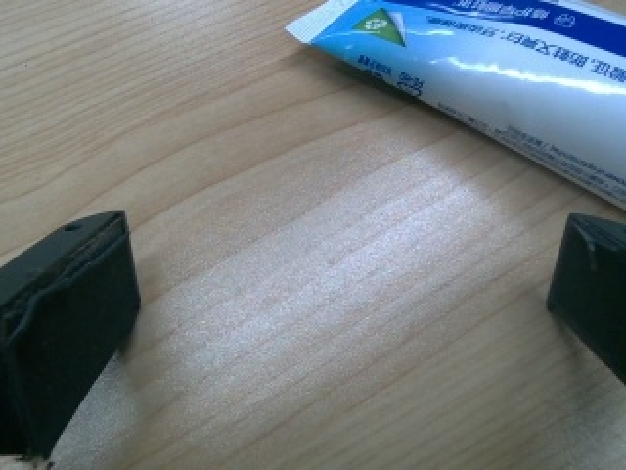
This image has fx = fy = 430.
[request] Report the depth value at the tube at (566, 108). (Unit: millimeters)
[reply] 93 millimeters.
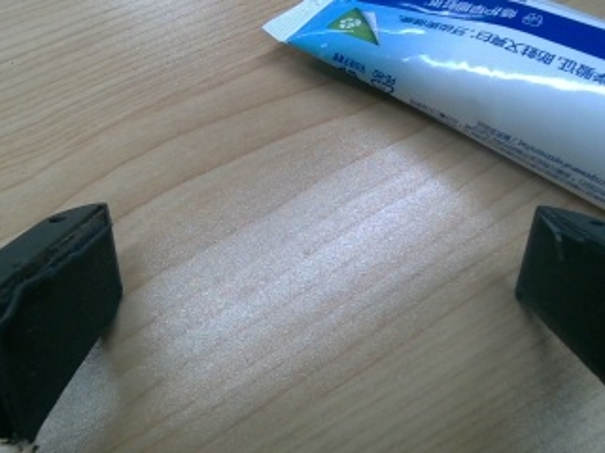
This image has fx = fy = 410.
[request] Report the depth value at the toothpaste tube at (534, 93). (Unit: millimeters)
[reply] 95 millimeters.
